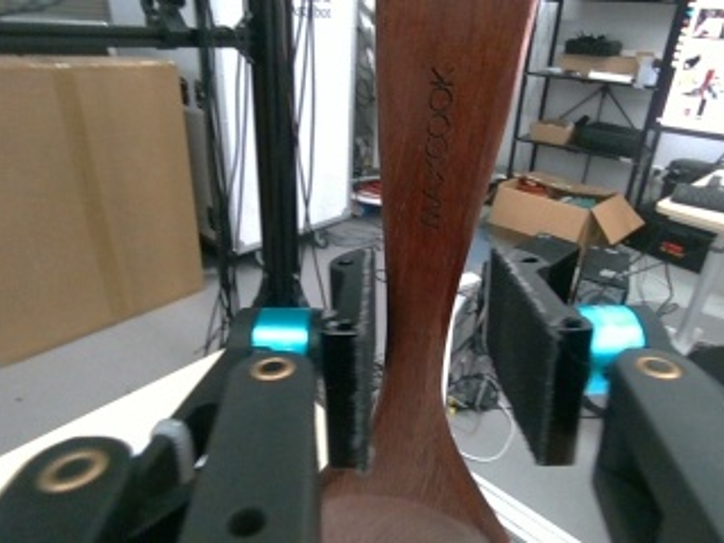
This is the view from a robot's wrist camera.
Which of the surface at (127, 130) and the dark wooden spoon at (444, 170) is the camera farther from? The surface at (127, 130)
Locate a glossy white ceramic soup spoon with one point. No glossy white ceramic soup spoon visible
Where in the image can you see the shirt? Not in this picture
